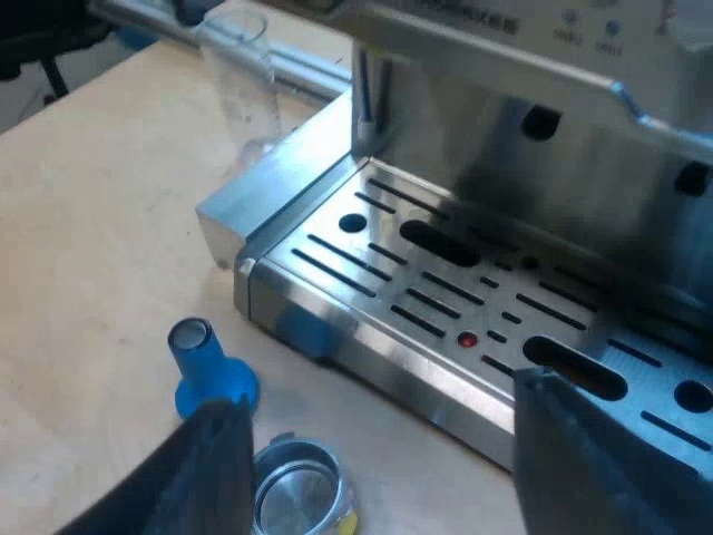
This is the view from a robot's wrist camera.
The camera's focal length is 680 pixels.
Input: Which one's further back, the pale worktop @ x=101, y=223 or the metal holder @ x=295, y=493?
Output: the pale worktop
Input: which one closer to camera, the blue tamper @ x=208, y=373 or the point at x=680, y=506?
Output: the point at x=680, y=506
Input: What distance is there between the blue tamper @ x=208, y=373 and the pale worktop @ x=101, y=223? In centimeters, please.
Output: 22.2cm
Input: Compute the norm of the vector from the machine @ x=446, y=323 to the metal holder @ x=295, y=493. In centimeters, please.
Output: 12.3cm
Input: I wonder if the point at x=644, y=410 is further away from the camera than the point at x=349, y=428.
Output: no
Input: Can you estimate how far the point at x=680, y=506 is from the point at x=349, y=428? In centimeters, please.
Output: 34.2cm
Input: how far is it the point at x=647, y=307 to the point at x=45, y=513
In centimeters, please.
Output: 35.8cm
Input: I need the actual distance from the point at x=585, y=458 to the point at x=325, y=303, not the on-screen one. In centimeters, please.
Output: 31.5cm
